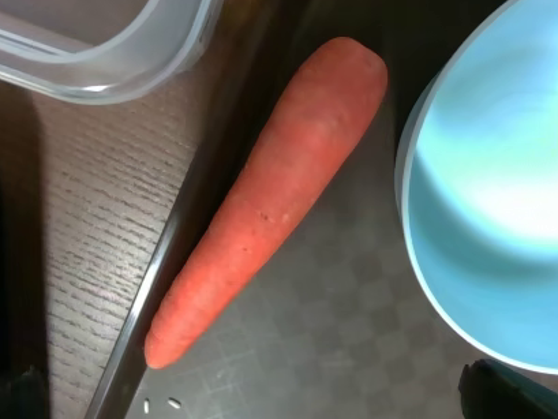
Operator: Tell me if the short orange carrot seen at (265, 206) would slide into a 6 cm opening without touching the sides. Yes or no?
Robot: yes
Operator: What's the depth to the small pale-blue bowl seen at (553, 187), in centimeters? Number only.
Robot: 16.9
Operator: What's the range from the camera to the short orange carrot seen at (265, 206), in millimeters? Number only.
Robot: 146
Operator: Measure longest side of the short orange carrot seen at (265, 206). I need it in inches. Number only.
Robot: 5.3
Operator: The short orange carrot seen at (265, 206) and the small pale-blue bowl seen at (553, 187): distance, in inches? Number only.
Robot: 4.5
